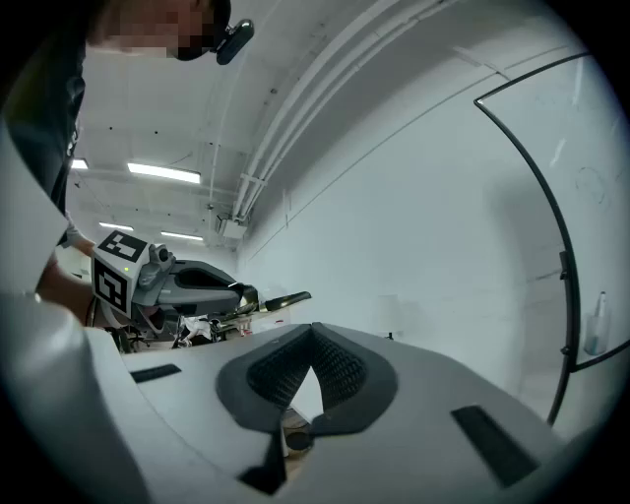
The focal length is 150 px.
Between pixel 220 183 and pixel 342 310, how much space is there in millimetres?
3677

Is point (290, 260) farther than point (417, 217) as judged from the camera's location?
Yes

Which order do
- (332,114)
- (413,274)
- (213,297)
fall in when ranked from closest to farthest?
(213,297)
(413,274)
(332,114)

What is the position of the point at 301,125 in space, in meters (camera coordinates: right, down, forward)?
(-0.137, -1.365, 1.365)

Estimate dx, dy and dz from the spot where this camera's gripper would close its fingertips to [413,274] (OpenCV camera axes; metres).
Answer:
(0.558, 0.087, 0.618)

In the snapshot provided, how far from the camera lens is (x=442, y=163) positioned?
2.008 ft

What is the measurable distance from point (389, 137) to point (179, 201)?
15.985ft

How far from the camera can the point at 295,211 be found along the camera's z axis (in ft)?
6.41

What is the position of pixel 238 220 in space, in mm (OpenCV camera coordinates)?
(-1958, -724, 3591)

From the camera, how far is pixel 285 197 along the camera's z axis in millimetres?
2281

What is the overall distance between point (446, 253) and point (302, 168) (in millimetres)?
1972

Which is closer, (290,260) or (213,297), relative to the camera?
(213,297)

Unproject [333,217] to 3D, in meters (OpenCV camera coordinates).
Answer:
(0.175, -0.292, 1.339)

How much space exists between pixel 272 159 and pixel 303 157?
52.4 centimetres

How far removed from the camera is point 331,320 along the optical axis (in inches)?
46.98

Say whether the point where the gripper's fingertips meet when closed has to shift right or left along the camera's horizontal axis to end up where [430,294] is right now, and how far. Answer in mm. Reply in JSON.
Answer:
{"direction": "right", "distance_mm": 609}

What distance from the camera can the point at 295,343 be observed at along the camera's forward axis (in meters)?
0.09

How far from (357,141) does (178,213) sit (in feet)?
17.08

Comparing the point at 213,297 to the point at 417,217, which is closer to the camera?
the point at 213,297

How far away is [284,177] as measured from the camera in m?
2.48

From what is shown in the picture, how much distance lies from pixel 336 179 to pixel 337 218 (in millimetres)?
403

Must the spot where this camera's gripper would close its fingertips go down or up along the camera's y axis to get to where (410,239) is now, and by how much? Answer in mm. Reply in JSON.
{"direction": "up", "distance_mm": 105}

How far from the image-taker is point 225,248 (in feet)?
19.48

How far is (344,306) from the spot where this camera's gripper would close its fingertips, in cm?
110.0

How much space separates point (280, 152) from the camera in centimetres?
169.0

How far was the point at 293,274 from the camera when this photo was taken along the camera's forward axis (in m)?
1.81

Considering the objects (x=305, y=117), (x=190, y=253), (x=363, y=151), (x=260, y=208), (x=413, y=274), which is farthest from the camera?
(x=190, y=253)
